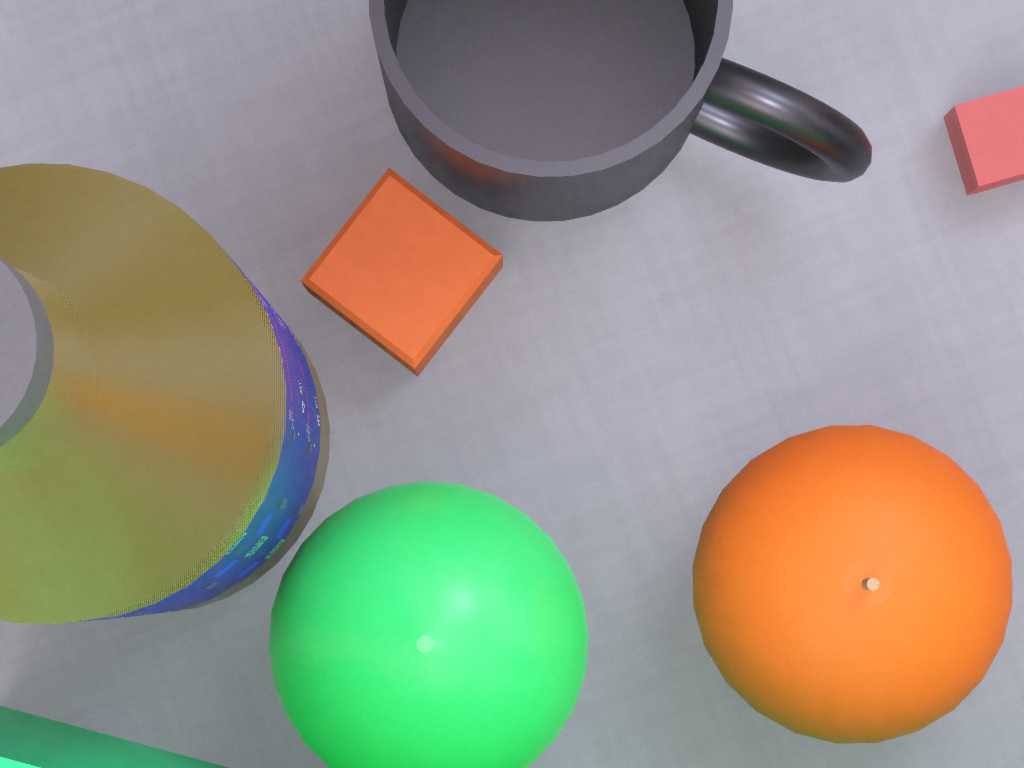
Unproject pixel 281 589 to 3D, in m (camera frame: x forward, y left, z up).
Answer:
(0.697, 0.048, -0.042)

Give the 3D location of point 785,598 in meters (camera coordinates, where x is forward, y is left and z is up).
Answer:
(0.680, -0.055, -0.043)

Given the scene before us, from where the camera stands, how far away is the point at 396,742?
2.222 feet

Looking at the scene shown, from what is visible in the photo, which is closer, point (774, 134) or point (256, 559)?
point (256, 559)

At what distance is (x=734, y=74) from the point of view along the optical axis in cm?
67.2

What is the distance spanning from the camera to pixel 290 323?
0.74 metres

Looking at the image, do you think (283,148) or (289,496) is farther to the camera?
(283,148)

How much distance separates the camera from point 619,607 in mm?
738

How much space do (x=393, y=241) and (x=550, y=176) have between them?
6.2 cm

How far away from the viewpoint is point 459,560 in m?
0.68

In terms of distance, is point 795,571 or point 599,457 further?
point 599,457

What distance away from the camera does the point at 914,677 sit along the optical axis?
0.68 metres

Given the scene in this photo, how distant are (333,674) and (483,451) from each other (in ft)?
0.27

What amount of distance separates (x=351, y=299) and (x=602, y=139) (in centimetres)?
7.1

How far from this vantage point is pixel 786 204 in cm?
74.3

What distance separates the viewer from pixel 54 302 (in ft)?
1.57

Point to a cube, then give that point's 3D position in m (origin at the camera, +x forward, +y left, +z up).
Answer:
[403,272], at (0.712, 0.023, 0.024)

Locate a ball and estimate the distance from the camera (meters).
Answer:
(428, 633), 0.671 meters
